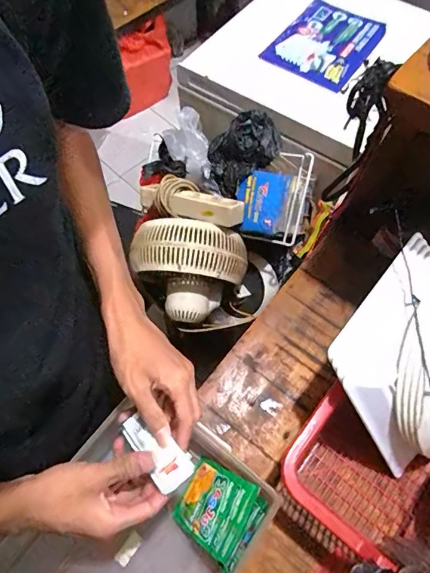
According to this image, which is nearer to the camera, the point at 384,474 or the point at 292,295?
the point at 384,474

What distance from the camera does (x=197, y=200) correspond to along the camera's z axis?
0.785 m

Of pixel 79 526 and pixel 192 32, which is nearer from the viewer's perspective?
pixel 79 526

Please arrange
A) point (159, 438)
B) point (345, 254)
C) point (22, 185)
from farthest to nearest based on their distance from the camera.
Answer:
point (345, 254), point (159, 438), point (22, 185)

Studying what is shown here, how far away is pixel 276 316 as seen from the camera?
1.894 ft

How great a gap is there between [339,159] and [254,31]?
71.5 cm

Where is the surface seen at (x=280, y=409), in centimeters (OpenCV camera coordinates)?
(8.6, 16.2, 52.3)

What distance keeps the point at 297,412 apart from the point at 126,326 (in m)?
0.273

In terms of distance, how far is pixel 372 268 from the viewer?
63.7cm

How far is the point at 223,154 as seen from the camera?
0.792 metres

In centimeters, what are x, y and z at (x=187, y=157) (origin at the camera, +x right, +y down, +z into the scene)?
(-5.7, -26.7, 82.6)

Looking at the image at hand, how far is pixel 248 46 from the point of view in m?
1.293

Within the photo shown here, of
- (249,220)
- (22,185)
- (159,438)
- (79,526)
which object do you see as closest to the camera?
(22,185)

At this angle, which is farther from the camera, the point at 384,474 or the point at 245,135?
the point at 245,135

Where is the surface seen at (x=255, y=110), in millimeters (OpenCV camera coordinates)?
(79, -342, 781)

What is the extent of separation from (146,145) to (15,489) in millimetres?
2177

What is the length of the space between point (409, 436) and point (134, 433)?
0.280 m

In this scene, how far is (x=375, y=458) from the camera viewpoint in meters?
0.496

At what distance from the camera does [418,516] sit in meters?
0.469

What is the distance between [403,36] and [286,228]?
2.221 feet

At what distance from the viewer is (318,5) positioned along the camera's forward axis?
3.392ft

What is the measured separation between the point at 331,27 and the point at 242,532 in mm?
1098

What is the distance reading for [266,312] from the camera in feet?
1.903
